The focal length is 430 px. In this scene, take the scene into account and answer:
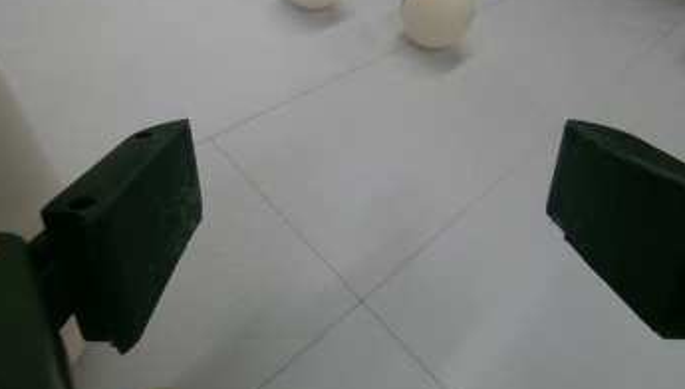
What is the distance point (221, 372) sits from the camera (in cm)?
12.7

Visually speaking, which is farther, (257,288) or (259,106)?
(259,106)

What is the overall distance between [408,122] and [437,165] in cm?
2.8

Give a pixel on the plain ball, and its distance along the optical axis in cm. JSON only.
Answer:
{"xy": [437, 8], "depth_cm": 21.5}

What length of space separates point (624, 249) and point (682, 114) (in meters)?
0.220

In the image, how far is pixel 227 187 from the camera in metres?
0.166

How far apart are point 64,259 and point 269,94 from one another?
0.479 feet

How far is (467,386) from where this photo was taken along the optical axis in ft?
0.439

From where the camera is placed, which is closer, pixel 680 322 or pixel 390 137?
pixel 680 322

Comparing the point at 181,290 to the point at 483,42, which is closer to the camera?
the point at 181,290

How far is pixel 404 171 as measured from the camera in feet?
0.602

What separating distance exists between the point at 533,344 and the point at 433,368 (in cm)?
3.7

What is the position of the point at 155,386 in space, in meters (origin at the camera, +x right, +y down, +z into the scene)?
(-0.052, 0.053, 0.122)

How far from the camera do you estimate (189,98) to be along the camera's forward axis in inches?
7.58

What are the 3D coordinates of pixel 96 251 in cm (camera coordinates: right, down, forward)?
(-3.8, 0.9, 6.6)

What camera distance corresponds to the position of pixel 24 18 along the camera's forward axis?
21.4cm

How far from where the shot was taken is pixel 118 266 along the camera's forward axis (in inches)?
2.73

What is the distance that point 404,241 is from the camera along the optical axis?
6.40 inches
